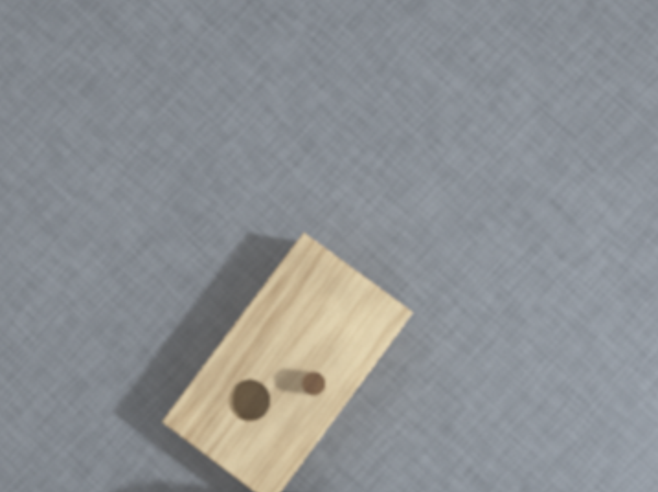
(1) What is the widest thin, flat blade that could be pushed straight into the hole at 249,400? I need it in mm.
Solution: 23 mm
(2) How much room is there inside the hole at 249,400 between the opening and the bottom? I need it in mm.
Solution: 24 mm
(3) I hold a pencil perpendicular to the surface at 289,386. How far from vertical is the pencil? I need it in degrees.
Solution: 0 degrees
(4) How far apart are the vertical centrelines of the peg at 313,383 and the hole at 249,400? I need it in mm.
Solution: 35 mm
